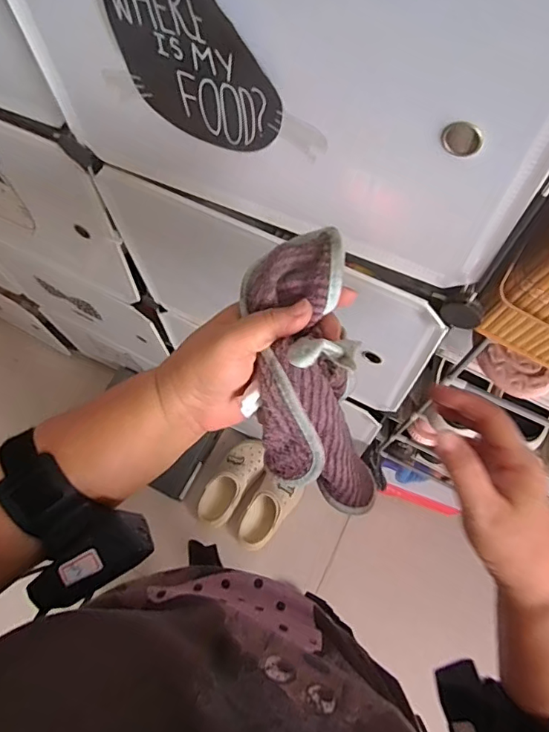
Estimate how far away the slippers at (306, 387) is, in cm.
33.0
